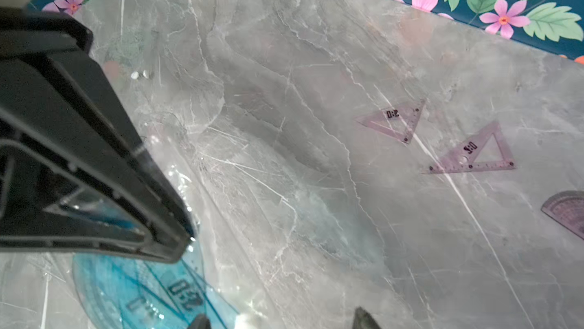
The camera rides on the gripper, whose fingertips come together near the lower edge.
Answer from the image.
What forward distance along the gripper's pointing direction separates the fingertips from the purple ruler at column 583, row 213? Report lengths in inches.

8 inches.

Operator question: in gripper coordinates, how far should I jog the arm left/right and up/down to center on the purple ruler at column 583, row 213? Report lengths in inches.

Right: 14 inches, down: 4 inches.

